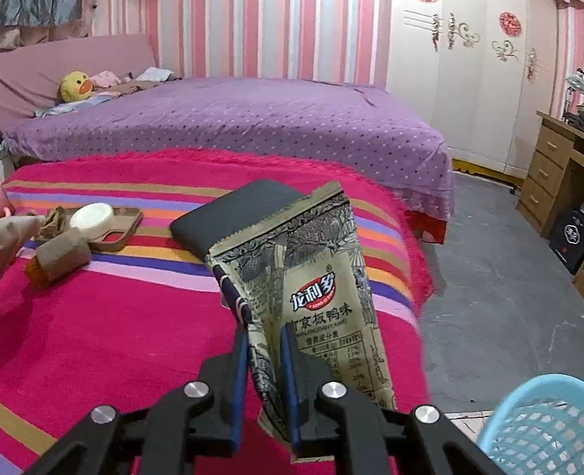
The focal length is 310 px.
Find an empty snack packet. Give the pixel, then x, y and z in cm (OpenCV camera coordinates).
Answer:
[311,283], at (0.9, 2.0, 13.2)

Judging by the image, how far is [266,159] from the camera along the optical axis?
464mm

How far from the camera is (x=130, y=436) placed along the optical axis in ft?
0.185

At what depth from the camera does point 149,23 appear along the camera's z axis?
232.7 centimetres

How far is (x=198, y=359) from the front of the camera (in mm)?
193

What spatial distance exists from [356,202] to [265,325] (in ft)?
0.949

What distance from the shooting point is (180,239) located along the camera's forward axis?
297 millimetres

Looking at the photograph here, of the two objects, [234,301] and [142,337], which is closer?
[234,301]

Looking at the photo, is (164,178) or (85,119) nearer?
(164,178)

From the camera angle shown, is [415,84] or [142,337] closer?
[142,337]

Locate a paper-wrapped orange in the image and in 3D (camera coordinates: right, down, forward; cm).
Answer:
(59, 261), at (-22.0, 2.1, 22.9)

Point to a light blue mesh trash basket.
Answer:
[559, 462]

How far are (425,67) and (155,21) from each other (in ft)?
8.435

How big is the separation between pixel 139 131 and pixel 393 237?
1.012 meters

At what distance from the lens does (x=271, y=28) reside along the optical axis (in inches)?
92.51

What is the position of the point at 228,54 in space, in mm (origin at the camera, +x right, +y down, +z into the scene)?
(-571, -1771, 2525)

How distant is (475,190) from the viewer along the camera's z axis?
6.360ft

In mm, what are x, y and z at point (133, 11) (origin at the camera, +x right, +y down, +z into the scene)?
(-1494, -2304, 2114)

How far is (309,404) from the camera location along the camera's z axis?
0.237 ft

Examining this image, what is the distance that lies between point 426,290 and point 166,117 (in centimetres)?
101.9
